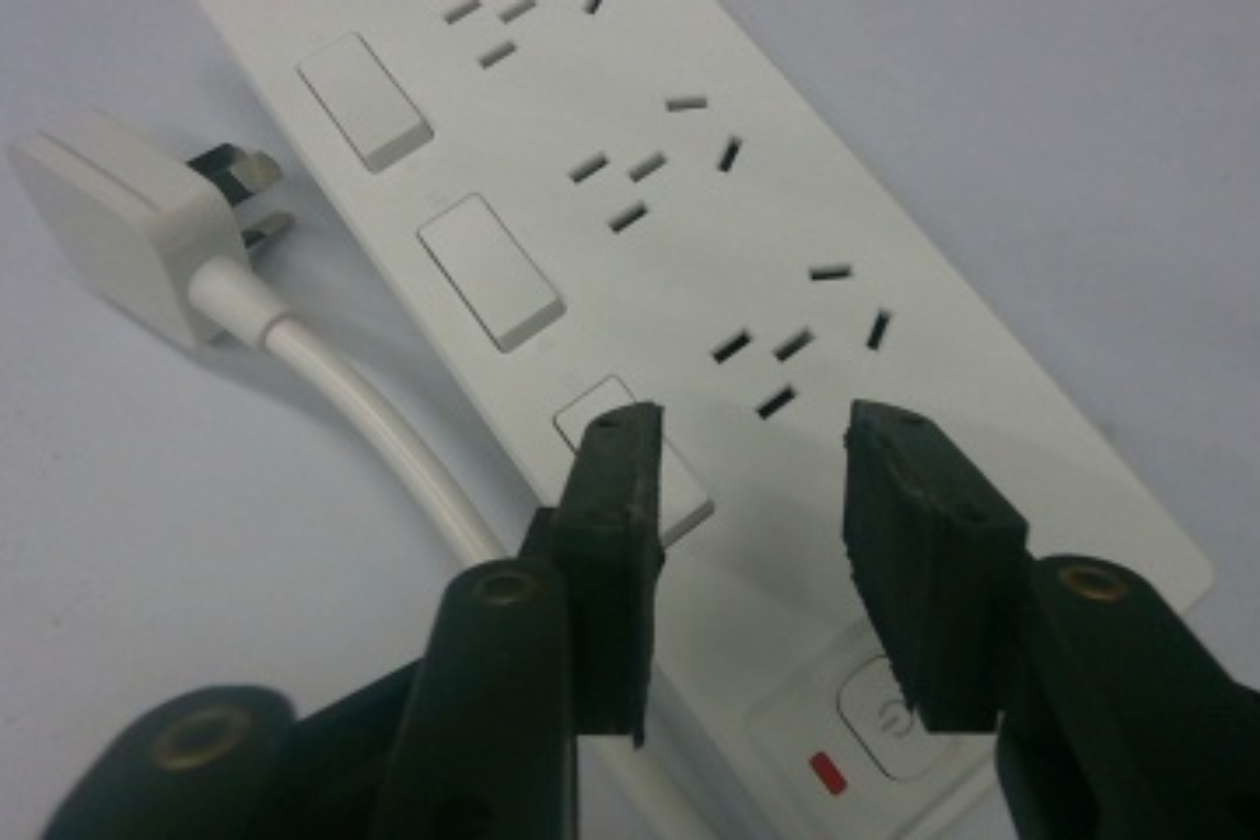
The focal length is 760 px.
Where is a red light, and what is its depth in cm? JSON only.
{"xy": [831, 771], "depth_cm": 11.7}
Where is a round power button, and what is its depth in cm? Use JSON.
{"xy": [880, 719], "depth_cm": 11.9}
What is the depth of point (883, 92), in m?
0.18
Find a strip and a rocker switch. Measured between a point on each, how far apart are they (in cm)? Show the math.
Strip: at (736, 225), depth ≈ 14.1 cm
Rocker switch: at (698, 505), depth ≈ 12.7 cm
Gap across the image ≈ 5.1 cm
Depth gap = 14.1 - 12.7 = 1.4 cm
Distance = sqrt(gap across the image^2 + depth gap^2) = sqrt(5.1^2 + 1.4^2) = 5.3 cm
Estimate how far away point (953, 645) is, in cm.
7.5
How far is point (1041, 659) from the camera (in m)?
0.07
